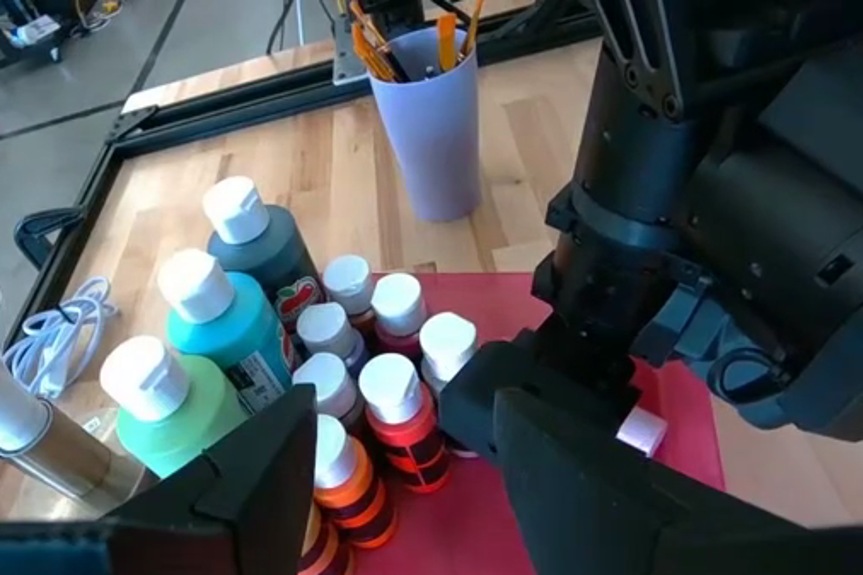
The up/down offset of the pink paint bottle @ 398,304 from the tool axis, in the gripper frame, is 37 millimeters down.
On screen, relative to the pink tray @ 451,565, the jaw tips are higher.
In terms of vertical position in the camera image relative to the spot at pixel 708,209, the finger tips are further down.
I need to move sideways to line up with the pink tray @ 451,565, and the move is 39 millimeters right.
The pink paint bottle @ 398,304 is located 174 millimeters from the end effector's fingertips.
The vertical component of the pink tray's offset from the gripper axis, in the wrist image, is 169 millimeters down.
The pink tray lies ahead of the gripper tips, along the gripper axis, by 131 millimeters.
